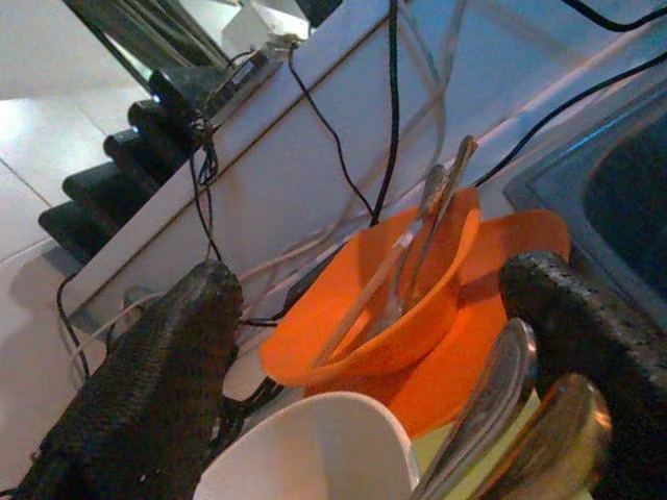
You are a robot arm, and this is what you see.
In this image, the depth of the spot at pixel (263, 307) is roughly 583mm.
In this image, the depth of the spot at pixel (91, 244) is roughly 669mm.
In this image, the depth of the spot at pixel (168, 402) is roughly 66mm.
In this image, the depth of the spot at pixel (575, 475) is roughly 61mm.
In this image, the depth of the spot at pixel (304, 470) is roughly 224mm.
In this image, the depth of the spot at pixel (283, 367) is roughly 310mm.
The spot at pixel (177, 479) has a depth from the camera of 69mm.
